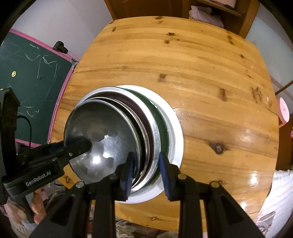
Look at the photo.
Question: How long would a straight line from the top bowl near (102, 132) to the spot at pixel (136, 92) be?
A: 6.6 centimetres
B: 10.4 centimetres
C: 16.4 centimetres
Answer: B: 10.4 centimetres

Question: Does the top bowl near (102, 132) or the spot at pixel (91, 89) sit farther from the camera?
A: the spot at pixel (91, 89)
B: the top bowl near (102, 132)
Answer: A: the spot at pixel (91, 89)

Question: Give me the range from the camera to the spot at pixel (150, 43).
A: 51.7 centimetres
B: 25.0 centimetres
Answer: B: 25.0 centimetres

